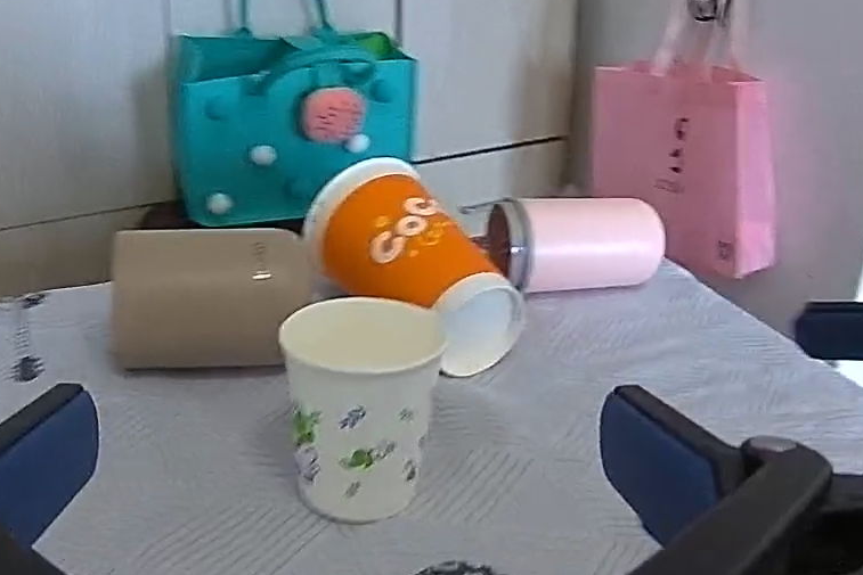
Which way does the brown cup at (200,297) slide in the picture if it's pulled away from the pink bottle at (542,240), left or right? Left
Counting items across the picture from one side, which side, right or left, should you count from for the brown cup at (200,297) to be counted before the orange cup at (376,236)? Left
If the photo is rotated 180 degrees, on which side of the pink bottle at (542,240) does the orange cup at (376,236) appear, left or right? Right
